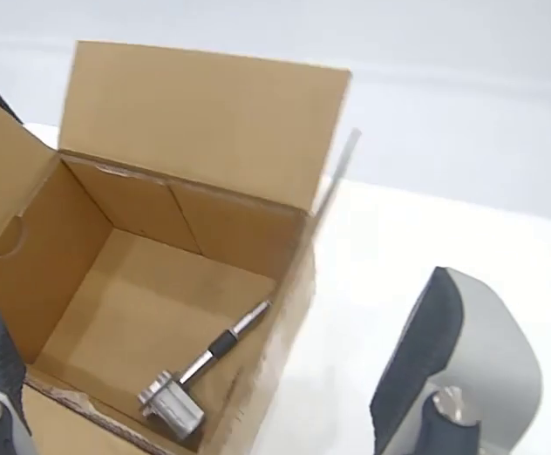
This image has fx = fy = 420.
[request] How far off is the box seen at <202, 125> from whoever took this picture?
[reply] 400 mm
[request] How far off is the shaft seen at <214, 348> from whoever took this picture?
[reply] 464 mm
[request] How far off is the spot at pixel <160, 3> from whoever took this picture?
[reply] 2018 mm
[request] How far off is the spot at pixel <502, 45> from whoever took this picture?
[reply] 1631 mm
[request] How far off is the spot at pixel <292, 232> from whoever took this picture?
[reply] 411 mm
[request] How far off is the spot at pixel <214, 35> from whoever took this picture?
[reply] 1841 mm
